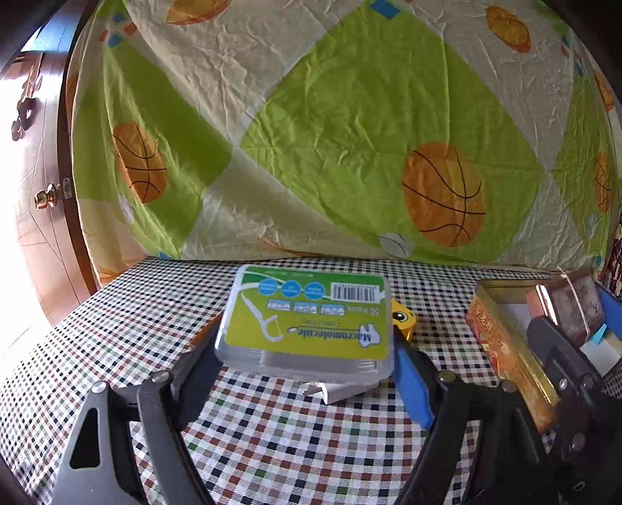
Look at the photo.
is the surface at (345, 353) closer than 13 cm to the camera Yes
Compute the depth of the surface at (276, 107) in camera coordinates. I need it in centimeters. 27 cm
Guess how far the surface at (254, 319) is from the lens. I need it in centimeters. 10 cm
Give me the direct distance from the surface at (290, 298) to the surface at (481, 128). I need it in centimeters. 38 cm
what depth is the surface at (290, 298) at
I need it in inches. 4 in
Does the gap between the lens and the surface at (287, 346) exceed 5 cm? Yes
